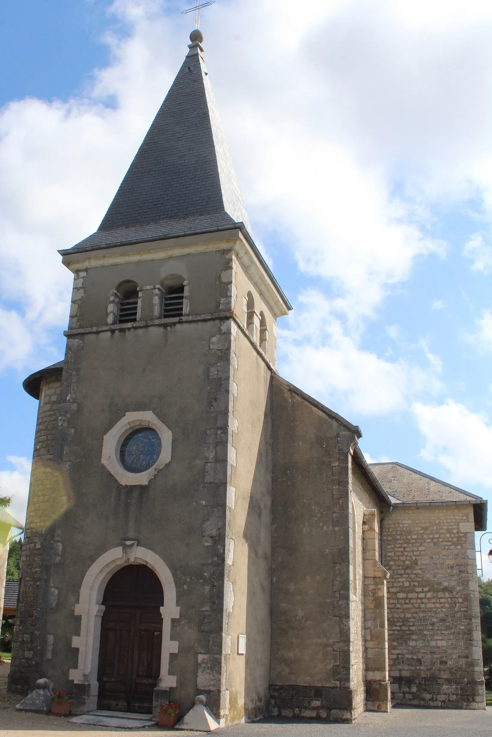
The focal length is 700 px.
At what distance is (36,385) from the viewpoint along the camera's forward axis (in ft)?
54.4

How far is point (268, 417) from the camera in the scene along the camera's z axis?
14.3 metres

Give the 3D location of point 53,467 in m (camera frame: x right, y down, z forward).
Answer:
(-3.49, 1.79, 12.63)

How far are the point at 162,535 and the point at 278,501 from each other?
308 cm

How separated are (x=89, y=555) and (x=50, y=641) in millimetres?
1504

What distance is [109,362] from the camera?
42.8 feet

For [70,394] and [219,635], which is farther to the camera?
[70,394]

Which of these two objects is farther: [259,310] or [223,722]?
[259,310]

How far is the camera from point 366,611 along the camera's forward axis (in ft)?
50.2

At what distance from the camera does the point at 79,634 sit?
37.4 ft

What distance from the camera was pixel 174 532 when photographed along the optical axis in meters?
11.5

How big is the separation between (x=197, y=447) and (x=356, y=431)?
11.5 ft

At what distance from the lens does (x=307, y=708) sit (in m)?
12.5

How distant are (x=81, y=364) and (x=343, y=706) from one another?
7675 mm

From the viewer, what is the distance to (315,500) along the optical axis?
13.6 m

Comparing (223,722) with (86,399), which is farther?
(86,399)

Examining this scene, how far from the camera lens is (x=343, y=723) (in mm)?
12079

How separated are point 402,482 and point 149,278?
11.9 meters

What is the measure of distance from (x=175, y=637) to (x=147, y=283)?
6376 millimetres

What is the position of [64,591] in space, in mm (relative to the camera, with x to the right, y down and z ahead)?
(-3059, 3754, 11755)

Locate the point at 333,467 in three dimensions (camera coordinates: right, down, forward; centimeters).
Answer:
(170, 193, 1370)
